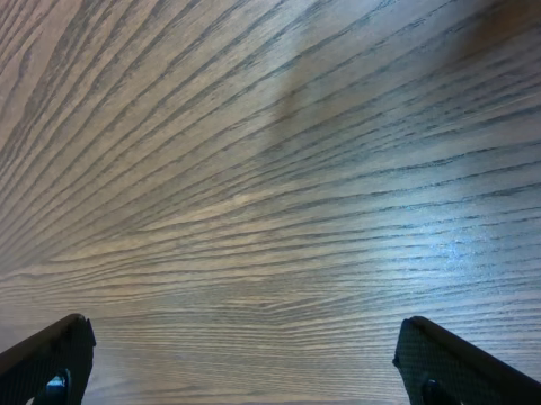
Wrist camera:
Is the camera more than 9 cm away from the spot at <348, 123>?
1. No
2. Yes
2. Yes

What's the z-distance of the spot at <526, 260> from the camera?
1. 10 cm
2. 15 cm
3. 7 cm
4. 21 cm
2. 15 cm

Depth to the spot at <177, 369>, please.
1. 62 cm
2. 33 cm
2. 33 cm

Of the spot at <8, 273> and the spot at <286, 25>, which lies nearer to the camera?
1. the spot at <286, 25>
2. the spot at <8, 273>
1. the spot at <286, 25>

